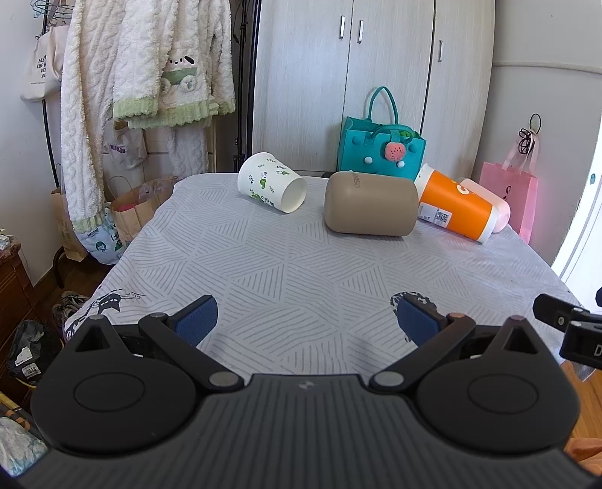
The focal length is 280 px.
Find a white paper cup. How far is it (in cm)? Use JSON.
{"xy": [272, 181], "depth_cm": 36.1}
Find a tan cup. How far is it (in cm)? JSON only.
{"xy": [371, 203], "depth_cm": 31.1}
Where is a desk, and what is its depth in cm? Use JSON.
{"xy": [301, 271], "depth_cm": 27.7}
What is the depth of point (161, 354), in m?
0.07
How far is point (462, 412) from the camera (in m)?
0.04
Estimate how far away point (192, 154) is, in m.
1.01
